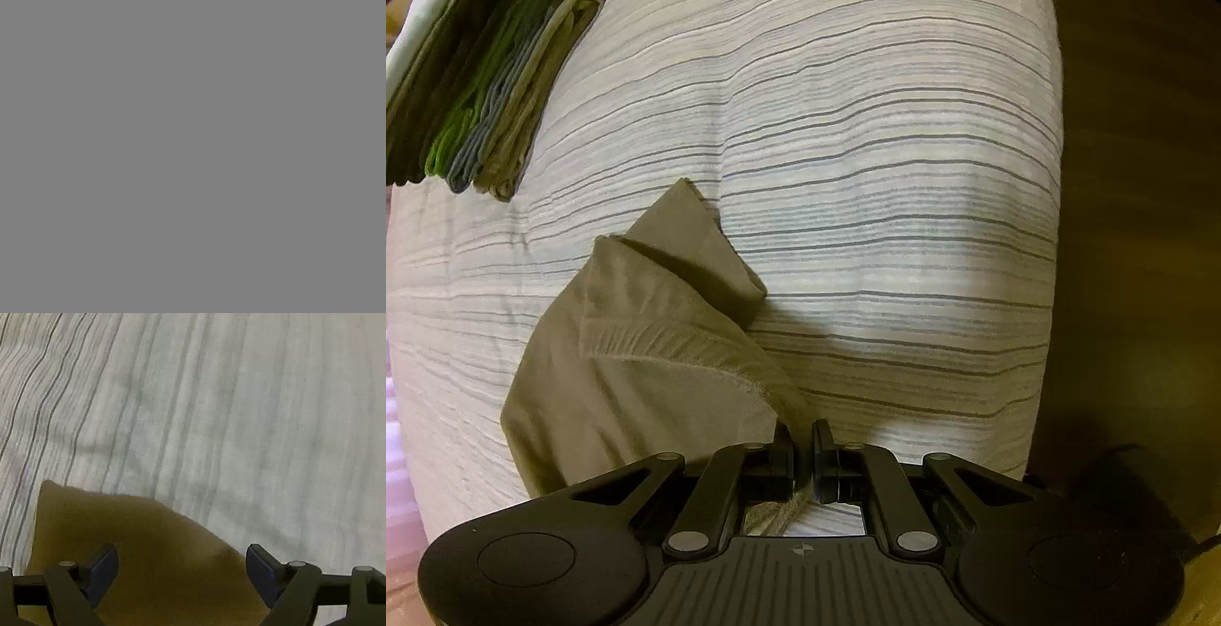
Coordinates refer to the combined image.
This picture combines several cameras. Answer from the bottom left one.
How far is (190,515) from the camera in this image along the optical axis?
0.564ft

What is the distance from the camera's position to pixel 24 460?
0.156m

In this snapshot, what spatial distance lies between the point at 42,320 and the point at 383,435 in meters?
0.269

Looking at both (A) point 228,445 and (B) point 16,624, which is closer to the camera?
(B) point 16,624

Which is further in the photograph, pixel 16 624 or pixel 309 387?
pixel 309 387

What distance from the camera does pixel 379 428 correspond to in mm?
211

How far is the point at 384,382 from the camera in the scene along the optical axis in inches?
8.79

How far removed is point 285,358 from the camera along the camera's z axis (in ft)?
0.668

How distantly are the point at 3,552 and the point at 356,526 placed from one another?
226 millimetres

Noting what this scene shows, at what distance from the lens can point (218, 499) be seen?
17.5cm

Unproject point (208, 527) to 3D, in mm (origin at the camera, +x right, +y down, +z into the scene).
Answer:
(9, 33, 173)

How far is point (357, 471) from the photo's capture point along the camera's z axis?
0.198m

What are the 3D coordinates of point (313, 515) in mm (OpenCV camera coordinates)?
(78, 29, 185)

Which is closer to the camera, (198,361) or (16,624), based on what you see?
(16,624)

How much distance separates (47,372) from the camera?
0.167m

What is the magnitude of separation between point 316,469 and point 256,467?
4.4 cm

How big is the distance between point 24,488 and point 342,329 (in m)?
0.270
